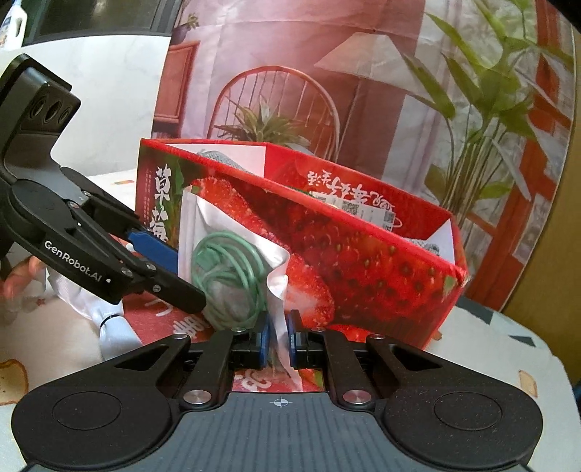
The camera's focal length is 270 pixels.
measured depth of pixel x=142, y=338	7.6 in.
pixel x=241, y=271 camera distance	5.9 in.
real distance pixel x=406, y=281 to pixel x=241, y=271	3.5 in.
depth reading for pixel x=406, y=281	5.1 in.
Euclidean pixel x=142, y=338–pixel x=383, y=374	7.5 in.
